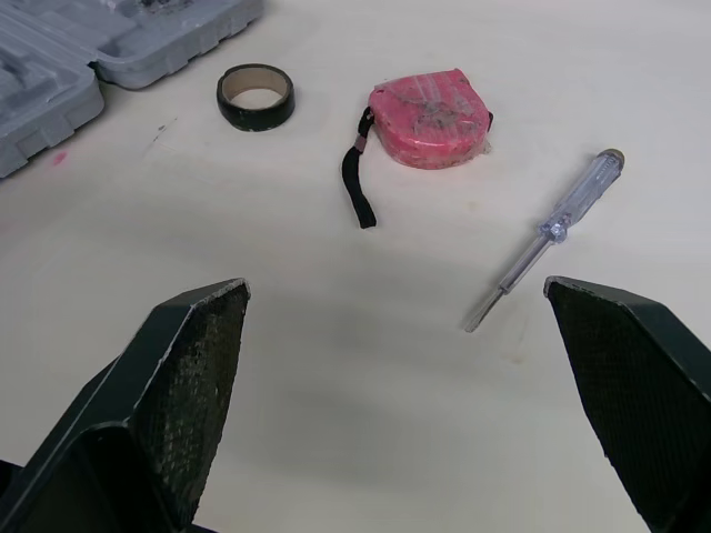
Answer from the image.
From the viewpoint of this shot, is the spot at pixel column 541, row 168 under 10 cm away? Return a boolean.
false

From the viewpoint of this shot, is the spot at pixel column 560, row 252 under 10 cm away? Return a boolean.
false

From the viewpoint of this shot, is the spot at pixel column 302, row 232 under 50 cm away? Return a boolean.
true

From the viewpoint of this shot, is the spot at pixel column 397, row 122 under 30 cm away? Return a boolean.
true

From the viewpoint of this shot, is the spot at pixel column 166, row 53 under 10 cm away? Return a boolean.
false

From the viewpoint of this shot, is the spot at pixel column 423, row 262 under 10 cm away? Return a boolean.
false

